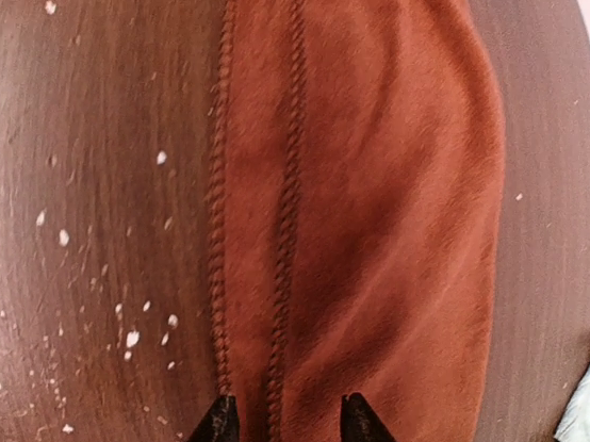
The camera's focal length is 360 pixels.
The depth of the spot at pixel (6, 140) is 9 centimeters.
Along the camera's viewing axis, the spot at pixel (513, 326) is 21 centimeters out.
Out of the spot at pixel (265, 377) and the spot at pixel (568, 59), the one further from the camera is the spot at pixel (568, 59).
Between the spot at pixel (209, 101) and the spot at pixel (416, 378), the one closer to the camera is the spot at pixel (209, 101).
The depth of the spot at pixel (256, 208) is 13 centimeters.
